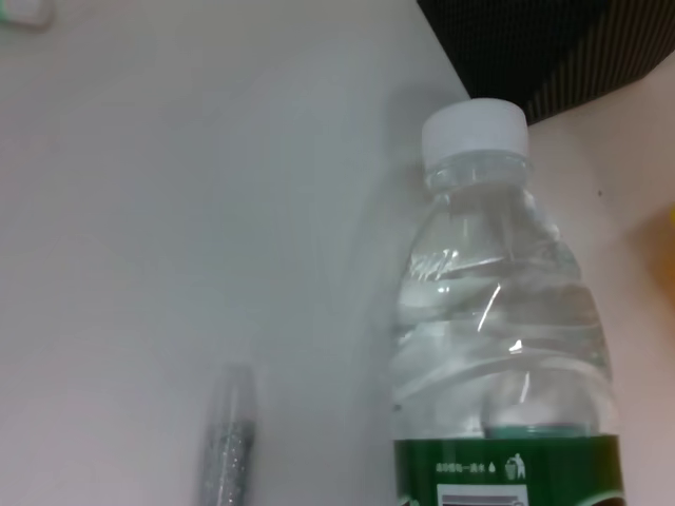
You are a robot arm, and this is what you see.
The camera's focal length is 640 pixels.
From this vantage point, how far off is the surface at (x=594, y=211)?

Roughly 23.0 centimetres from the viewpoint.

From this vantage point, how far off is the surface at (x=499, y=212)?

Roughly 18.2 centimetres from the viewpoint.

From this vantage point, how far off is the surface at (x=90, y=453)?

Roughly 18.7 centimetres from the viewpoint.

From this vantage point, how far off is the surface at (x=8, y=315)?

Roughly 19.5 centimetres from the viewpoint.

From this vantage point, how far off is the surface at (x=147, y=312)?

Roughly 20.0 centimetres from the viewpoint.

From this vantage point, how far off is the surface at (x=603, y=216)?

Roughly 23.0 centimetres from the viewpoint.

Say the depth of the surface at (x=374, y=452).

19.7 centimetres from the camera.

